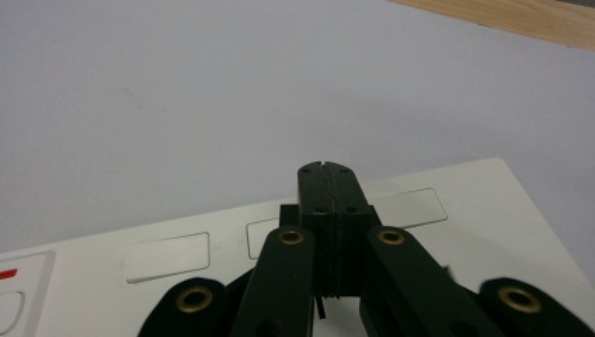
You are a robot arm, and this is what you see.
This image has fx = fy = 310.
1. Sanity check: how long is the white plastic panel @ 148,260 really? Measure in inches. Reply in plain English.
Best guess, 1.1 inches.
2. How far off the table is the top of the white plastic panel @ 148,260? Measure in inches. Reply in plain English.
It reaches 1.0 inches.
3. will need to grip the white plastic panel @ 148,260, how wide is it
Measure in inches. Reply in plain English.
It's about 0.5 inches across.
